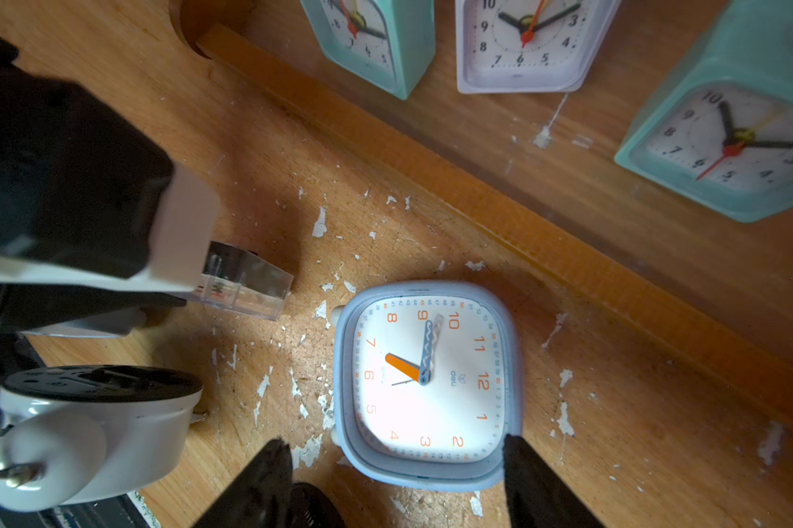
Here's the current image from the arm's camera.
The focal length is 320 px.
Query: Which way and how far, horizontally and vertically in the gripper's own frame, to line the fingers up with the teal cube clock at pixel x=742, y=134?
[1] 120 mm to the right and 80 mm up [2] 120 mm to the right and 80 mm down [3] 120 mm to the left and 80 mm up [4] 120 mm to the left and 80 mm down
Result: [1]
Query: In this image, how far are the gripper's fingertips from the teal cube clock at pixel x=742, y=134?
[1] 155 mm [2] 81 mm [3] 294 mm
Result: [1]
